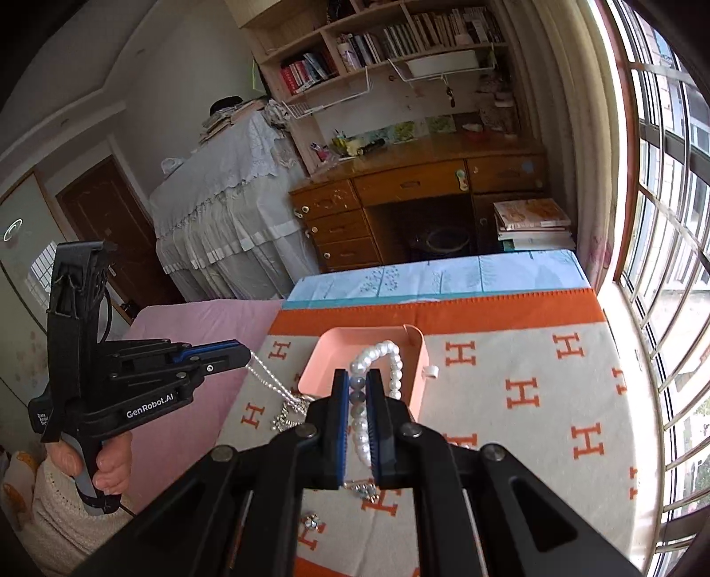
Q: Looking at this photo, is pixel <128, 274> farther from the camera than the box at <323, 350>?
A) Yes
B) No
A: A
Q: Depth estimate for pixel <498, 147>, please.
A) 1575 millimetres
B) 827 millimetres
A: B
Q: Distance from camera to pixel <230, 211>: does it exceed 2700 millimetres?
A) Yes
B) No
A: B
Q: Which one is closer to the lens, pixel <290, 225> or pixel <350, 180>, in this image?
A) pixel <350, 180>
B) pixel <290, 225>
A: A
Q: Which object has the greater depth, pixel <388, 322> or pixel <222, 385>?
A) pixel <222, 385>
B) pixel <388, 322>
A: A
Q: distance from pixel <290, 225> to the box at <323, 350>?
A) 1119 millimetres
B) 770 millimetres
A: A
